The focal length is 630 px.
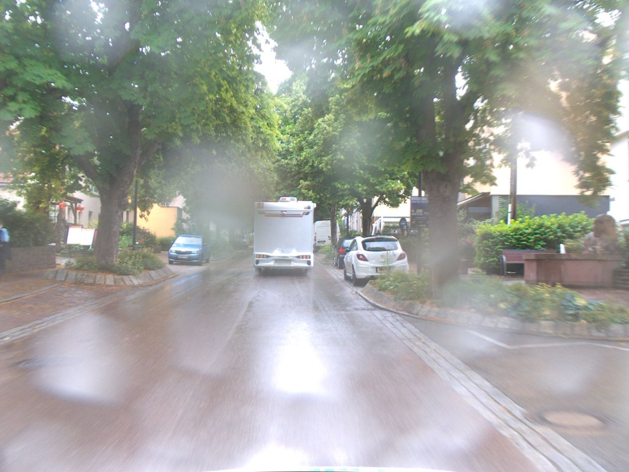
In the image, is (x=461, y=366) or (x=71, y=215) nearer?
(x=461, y=366)

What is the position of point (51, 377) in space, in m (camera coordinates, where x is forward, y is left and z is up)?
(6.62, 2.76, -1.41)

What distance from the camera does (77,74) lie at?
54.2ft

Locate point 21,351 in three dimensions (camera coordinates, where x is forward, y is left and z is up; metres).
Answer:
(8.28, 3.84, -1.45)

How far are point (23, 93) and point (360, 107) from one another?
8.71 metres

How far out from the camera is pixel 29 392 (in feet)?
20.0

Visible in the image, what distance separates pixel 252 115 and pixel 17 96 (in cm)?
920

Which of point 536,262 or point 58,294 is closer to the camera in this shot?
point 58,294

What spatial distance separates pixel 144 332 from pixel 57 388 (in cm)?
353

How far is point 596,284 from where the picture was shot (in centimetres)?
1748

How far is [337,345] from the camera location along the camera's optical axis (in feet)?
29.0

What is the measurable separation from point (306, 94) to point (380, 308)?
5581 millimetres

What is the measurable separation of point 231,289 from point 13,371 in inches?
400

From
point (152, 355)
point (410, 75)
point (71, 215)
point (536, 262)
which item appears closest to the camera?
point (152, 355)

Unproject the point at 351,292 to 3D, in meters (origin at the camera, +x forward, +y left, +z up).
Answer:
(16.34, -0.96, -1.39)

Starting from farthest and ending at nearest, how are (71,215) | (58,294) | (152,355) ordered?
(71,215), (58,294), (152,355)

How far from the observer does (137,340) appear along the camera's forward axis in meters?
9.16

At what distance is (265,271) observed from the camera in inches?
902

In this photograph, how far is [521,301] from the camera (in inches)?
428

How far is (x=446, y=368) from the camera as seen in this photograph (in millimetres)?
7525

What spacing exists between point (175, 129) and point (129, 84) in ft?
10.7

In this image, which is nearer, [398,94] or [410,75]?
[410,75]

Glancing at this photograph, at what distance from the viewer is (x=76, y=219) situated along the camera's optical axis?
32.7 m
